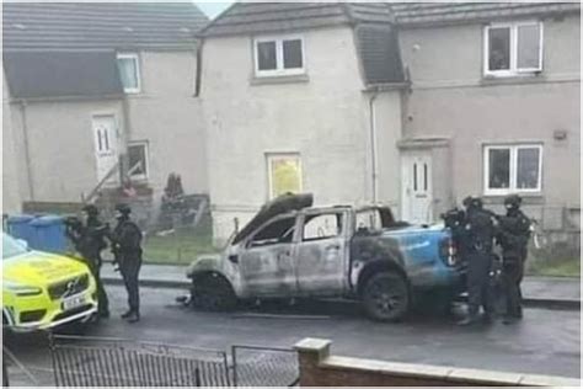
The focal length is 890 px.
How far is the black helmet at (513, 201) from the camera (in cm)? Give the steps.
Opposite edges: (504, 201), (521, 201)
Real size ≈ 24.1 cm
Size in the image = 521 − 504 = 17 px
Depth = focal length × real size / size in the image = 890 × 24.1 / 17 = 1261.7 cm
